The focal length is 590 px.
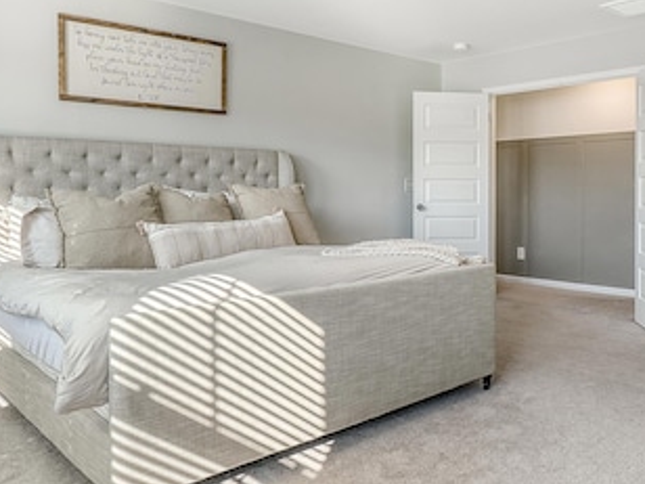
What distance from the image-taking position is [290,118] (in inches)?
184

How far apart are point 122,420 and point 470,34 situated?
12.7ft

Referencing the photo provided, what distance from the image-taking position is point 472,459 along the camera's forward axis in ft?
7.56

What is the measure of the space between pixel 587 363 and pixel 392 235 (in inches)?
90.5

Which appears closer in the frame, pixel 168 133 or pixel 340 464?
pixel 340 464

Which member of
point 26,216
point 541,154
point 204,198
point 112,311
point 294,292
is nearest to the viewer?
point 112,311

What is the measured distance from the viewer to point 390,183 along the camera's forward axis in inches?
210

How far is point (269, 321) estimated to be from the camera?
88.5 inches

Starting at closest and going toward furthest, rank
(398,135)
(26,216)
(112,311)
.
1. (112,311)
2. (26,216)
3. (398,135)

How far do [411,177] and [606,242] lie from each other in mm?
2199

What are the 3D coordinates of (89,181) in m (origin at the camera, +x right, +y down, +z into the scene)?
(-1.36, -0.38, 3.75)

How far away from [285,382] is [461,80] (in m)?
4.12

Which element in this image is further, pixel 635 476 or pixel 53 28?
pixel 53 28

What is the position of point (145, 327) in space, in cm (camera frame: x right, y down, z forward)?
(-54, 26, 197)

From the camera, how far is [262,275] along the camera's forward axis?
7.89ft

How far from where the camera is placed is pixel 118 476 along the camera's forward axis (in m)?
1.99

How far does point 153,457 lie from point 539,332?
3.08 metres

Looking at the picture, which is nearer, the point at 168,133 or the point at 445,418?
the point at 445,418

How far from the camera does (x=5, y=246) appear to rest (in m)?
3.43

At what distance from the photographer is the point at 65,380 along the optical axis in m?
1.92

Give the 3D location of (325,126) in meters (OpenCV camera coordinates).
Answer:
(0.05, -0.97, 4.88)

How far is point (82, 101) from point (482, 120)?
330cm

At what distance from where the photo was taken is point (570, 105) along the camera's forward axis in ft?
19.8
